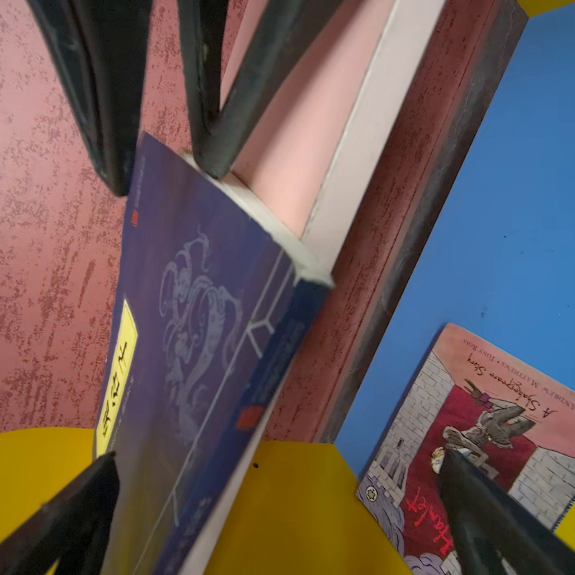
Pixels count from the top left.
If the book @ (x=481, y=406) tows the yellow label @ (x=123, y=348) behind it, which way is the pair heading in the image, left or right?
right
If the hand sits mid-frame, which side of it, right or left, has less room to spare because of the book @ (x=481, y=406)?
right
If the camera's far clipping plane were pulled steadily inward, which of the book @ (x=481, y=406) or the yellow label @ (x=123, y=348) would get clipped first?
the book
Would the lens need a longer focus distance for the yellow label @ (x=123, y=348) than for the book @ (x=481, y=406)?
no
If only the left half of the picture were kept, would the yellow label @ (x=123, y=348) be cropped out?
no
